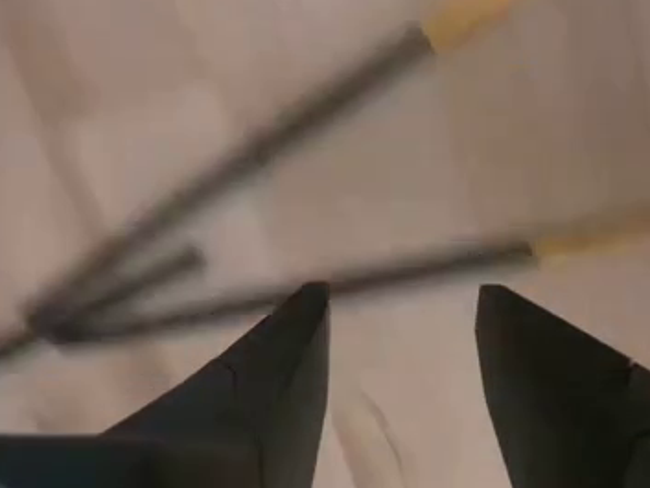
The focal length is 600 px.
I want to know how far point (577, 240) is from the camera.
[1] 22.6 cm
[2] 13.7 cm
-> 2
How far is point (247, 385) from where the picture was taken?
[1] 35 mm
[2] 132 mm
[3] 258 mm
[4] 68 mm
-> 4
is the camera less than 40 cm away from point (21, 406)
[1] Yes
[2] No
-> 1
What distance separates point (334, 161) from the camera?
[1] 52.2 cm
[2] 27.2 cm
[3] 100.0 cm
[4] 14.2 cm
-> 4
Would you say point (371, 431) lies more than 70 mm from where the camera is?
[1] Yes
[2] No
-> 1
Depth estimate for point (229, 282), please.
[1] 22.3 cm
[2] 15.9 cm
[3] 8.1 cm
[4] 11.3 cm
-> 2
